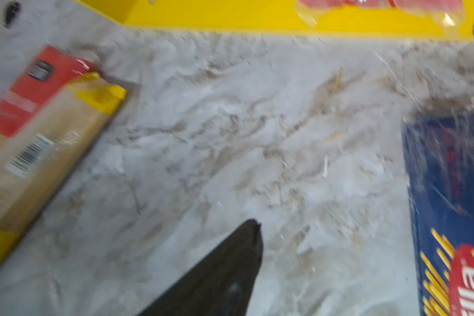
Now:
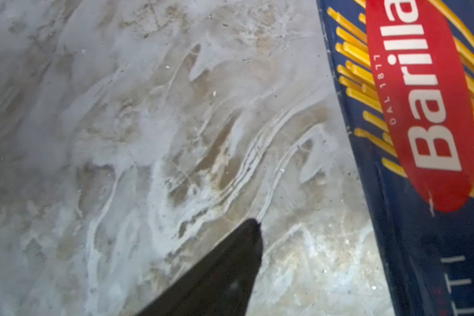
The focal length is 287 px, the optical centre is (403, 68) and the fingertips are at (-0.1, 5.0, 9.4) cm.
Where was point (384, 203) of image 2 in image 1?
out of view
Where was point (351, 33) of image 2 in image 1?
[436, 280]
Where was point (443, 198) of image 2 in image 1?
out of view
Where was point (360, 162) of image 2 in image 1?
out of view
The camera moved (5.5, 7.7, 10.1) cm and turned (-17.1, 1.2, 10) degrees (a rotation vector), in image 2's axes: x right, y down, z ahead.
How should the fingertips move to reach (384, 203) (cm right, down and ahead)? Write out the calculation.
In image 1: out of view, so can't triangulate
Depth by eye ≈ 10.3 cm
Right of the camera ≈ -0.7 cm
Down from the camera ≈ 4.5 cm
From the fingertips = (right, down, depth) - fingertips = (-0.7, 4.5, 10.3) - (-0.1, 5.0, 9.4) = (-0.6, -0.5, 0.9) cm
Between the fingers? maybe
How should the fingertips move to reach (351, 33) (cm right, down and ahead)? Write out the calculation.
In image 1: (436, 280)
Lens distortion: small, but non-square pixels can throw off triangulation
Depth by eye ≈ 11.3 cm
Right of the camera = (x - centre x) * depth / focal length = (351 - 403) * 11.3 / 287 = -2.0 cm
Down from the camera = (y - centre y) * depth / focal length = (33 - 68) * 11.3 / 287 = -1.4 cm
From the fingertips = (right, down, depth) - fingertips = (-2.0, -1.4, 11.3) - (-0.1, 5.0, 9.4) = (-1.9, -6.4, 1.9) cm
Between the fingers? no
